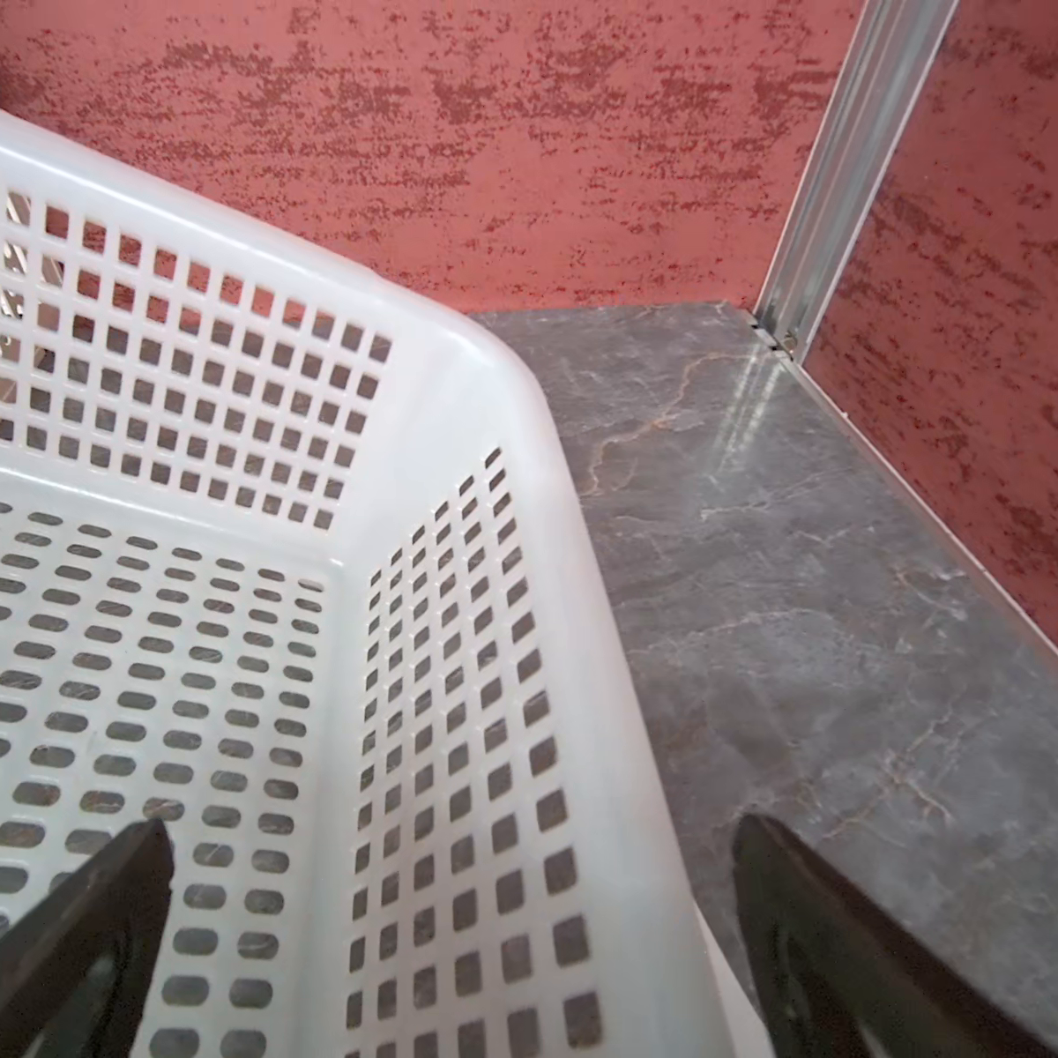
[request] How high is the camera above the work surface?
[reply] 19.4 cm
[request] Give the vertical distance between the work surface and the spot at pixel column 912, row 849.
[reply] 0.0 cm
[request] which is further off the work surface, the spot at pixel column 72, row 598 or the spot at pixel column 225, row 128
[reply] The spot at pixel column 225, row 128
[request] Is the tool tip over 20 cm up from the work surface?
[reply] No
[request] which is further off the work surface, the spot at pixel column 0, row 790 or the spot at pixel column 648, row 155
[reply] The spot at pixel column 648, row 155
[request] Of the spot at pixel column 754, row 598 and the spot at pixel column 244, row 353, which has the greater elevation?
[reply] The spot at pixel column 244, row 353
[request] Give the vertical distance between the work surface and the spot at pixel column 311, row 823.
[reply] 2.6 cm
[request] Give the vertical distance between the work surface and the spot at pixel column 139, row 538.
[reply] 4.5 cm
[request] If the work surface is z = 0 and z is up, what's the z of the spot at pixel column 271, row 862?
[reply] 2.8 cm
